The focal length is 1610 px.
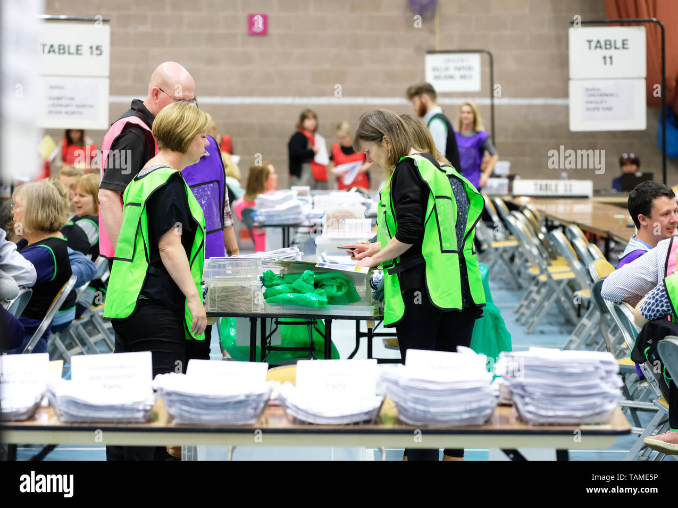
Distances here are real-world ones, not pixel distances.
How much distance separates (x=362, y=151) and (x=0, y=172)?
4.22m

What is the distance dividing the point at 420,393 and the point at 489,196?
47.3ft

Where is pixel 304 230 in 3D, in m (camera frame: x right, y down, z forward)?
(-0.30, -0.20, 14.00)

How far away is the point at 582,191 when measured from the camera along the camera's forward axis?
17860 millimetres

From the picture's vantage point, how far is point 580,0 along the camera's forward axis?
80.0 feet

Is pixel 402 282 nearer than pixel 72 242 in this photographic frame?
Yes

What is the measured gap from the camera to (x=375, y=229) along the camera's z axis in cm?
1113

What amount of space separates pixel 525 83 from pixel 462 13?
1433 mm

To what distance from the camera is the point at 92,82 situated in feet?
43.8

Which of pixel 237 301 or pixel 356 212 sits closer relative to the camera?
pixel 237 301

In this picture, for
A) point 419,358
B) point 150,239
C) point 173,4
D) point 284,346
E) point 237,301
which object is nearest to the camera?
point 419,358

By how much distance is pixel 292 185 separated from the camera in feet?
73.7

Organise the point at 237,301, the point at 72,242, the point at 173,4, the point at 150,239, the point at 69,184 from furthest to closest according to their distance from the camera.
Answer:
the point at 173,4 > the point at 69,184 > the point at 72,242 > the point at 237,301 > the point at 150,239

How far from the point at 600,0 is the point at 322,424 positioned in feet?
71.1

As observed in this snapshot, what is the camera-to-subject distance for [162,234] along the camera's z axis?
4.79 meters

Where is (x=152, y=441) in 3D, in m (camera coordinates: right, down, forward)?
(-0.42, 0.42, 3.61)

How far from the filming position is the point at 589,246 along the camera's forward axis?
902 cm

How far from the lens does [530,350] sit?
3846 mm

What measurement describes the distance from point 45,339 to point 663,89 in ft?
24.7

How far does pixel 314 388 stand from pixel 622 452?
11.5ft

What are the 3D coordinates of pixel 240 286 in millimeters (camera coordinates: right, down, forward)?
(-359, 117, 5871)

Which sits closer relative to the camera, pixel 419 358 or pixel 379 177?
pixel 419 358

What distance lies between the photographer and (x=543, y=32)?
24313 mm
